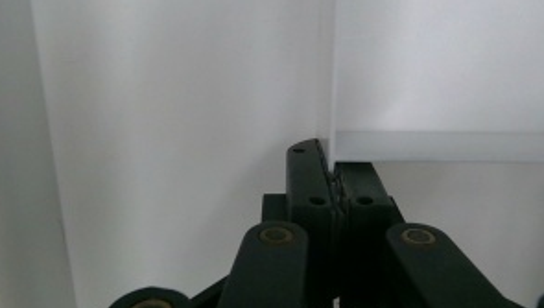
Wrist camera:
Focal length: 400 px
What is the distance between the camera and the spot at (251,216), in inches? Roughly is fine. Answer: I'd say 7 in.
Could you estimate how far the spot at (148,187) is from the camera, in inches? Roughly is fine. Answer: It's roughly 7 in from the lens.
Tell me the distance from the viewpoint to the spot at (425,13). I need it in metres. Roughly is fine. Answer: About 0.16 m.
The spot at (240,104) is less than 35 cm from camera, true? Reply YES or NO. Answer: YES
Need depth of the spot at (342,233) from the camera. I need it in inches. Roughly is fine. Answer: It's 3 in away.
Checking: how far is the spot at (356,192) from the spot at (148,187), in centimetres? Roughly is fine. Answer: Around 13 cm.
